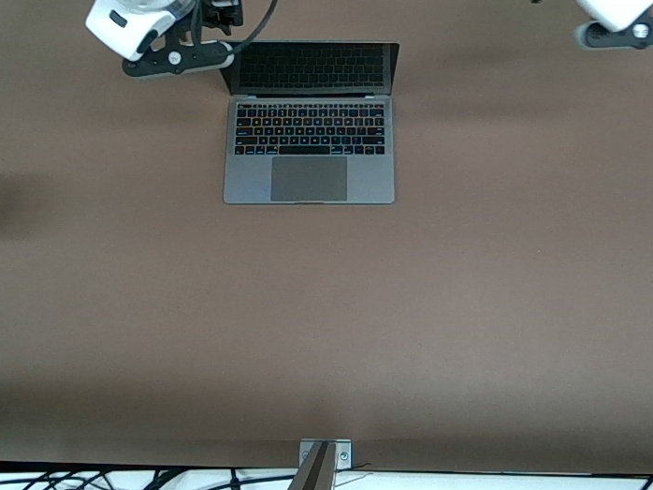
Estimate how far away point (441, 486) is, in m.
0.954
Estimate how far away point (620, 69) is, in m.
1.178
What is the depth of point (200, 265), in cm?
105.5
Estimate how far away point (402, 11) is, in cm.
121.5
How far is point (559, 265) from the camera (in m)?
1.056
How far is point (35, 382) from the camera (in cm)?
99.3
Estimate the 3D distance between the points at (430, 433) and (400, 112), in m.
0.559
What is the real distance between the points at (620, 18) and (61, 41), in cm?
102.8
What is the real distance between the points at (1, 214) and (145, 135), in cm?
28.5
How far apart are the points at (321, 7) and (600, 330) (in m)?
0.782
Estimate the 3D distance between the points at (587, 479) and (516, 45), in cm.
77.0
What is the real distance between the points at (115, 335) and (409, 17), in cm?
80.1
